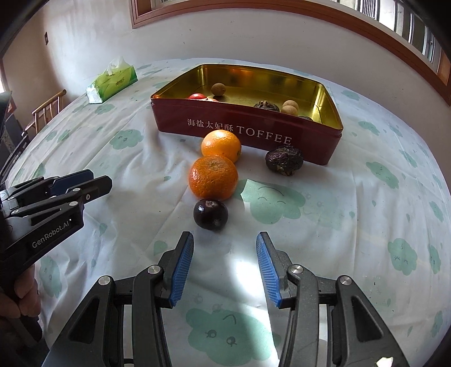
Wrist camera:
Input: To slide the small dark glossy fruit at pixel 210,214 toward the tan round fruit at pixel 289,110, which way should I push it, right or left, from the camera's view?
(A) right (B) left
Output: A
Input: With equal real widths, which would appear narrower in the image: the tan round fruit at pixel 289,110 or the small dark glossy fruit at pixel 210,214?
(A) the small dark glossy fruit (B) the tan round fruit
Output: B
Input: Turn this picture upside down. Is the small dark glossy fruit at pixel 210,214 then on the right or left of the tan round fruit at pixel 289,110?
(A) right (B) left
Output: A
